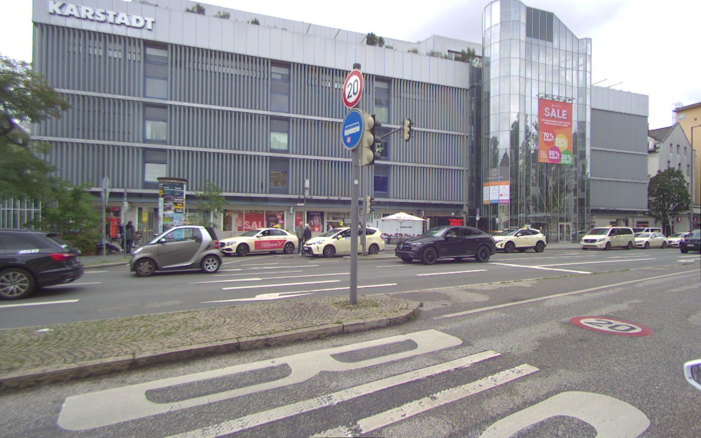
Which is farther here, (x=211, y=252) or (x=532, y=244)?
(x=532, y=244)

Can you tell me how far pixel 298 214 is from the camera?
1561 inches

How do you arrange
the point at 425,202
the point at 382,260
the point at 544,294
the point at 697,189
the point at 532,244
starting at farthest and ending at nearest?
the point at 697,189, the point at 425,202, the point at 532,244, the point at 382,260, the point at 544,294

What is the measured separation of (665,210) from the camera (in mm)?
57583

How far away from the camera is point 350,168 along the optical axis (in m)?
5.97

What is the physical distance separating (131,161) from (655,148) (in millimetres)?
78606

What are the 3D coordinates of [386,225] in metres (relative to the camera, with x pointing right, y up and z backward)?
(3.89, -0.43, -41.98)

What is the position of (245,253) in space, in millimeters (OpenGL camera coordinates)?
(-5565, -1580, -18512)

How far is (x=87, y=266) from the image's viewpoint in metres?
7.94

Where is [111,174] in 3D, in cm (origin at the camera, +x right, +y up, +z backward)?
(-2160, 404, -3214)

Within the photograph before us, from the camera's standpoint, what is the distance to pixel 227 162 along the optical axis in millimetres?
34615

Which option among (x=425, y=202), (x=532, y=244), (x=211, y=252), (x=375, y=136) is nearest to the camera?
(x=375, y=136)

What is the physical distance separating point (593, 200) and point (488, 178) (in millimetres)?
21273

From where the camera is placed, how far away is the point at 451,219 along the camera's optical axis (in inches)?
1466

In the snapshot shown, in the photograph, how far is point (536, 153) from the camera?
1558 inches

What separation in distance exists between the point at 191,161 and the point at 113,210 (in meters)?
8.18

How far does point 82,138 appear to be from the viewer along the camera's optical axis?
3070 cm

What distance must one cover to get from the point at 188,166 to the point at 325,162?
13132 mm

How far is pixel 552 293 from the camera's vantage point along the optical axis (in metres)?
7.27

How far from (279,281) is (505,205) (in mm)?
34536

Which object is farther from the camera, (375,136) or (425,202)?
(425,202)

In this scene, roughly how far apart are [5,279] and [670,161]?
285 ft

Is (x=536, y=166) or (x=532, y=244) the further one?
(x=536, y=166)
